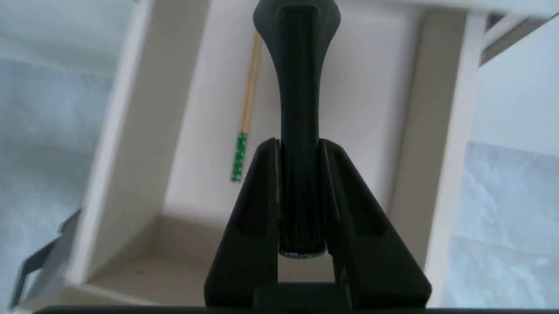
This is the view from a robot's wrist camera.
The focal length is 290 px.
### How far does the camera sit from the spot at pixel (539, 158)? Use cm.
73.2 cm

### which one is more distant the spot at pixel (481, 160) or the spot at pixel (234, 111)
The spot at pixel (481, 160)

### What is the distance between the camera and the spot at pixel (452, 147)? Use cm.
28.2 cm

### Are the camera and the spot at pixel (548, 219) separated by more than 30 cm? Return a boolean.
True

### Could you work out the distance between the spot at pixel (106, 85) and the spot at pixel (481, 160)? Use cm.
111.2 cm

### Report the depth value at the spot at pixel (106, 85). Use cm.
89.9 cm

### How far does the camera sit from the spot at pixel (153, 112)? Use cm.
35.6 cm

